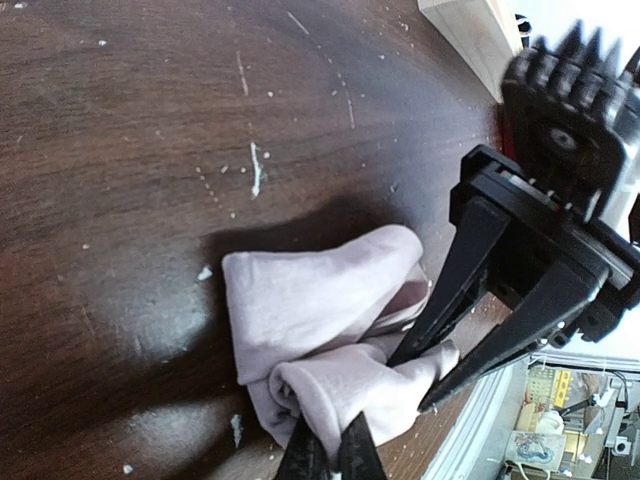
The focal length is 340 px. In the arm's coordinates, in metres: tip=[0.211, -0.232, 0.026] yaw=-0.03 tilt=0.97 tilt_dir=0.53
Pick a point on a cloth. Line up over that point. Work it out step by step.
Cloth: pixel (321, 319)
Spot straight below the gripper: (286, 403)
Error right in the image ≈ 0.004 m
Error up in the image ≈ 0.032 m
Image right, in the arm's axes = (cos(yaw), sin(yaw)) = (cos(-0.03), sin(-0.03)) = (1.000, -0.030)
Image up, in the arm's axes = (-sin(yaw), cos(yaw)) = (0.030, 1.000)
Move = error right · image right + error up · image up = 0.004 · (1.000, -0.030) + 0.032 · (0.030, 1.000) = (0.005, 0.032) m
Goal = tip + move = (0.211, -0.232) + (0.005, 0.032) = (0.216, -0.200) m
Length of the move = √(0.005² + 0.032²) = 0.032 m
Already lined up (within 0.02 m)? 0.032 ≥ 0.02, so no
